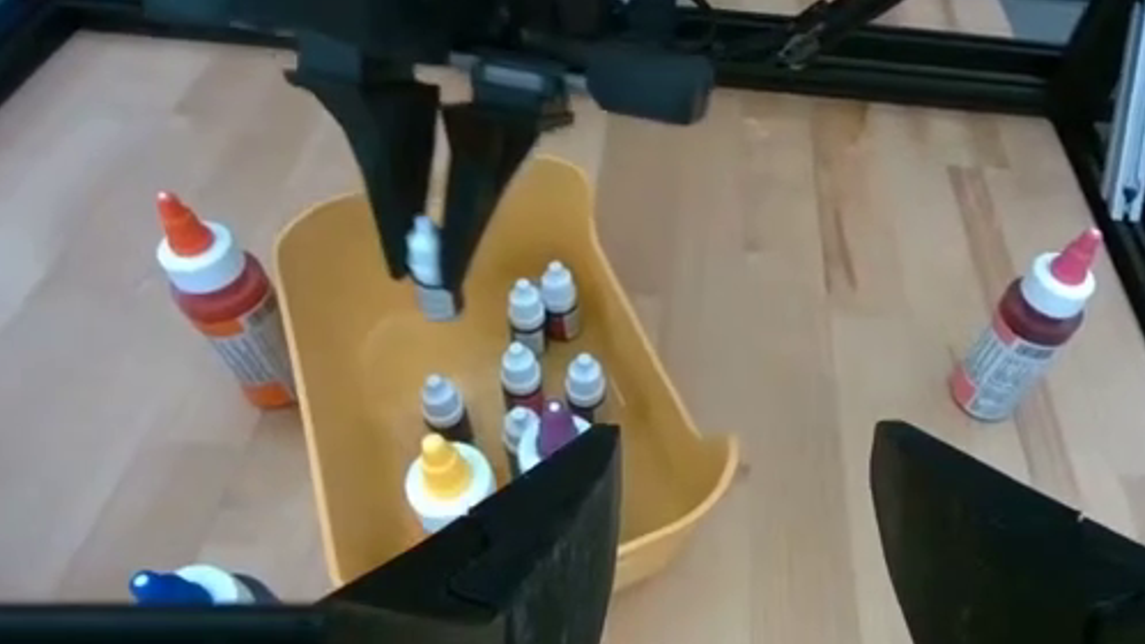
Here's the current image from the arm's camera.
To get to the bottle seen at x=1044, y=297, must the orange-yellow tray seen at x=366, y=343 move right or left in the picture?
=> right
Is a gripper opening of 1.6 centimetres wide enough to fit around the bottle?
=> no
